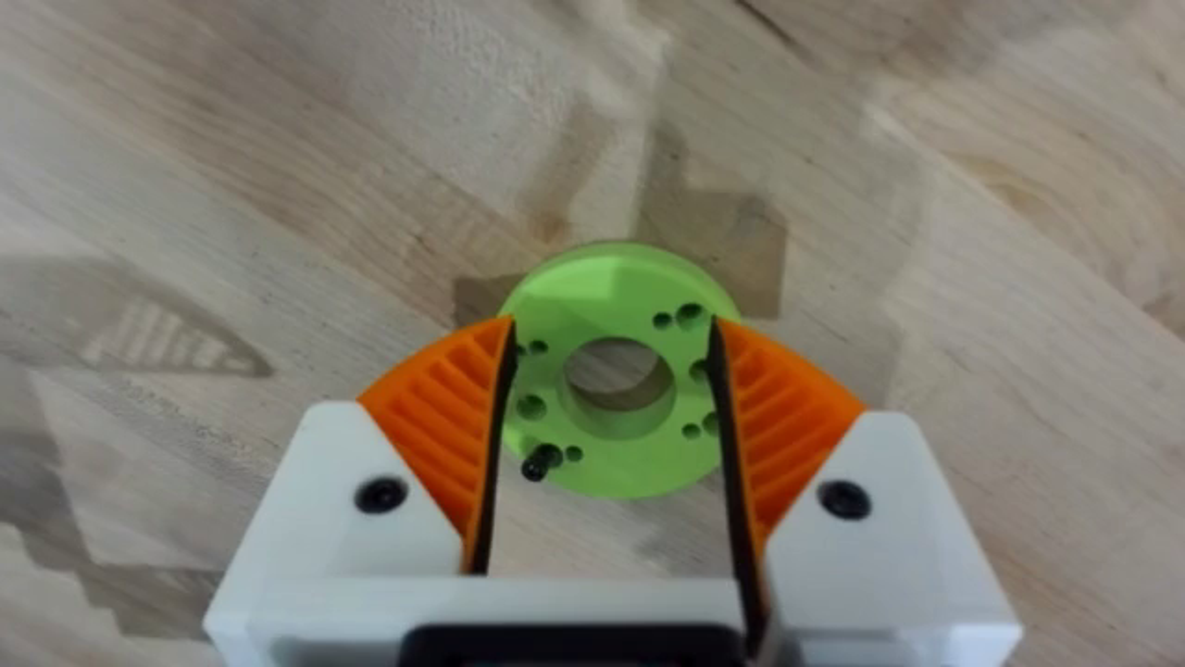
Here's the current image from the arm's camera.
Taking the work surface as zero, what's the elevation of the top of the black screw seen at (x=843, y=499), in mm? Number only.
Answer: 139
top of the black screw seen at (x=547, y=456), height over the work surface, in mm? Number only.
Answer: 24
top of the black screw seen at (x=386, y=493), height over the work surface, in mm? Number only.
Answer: 142
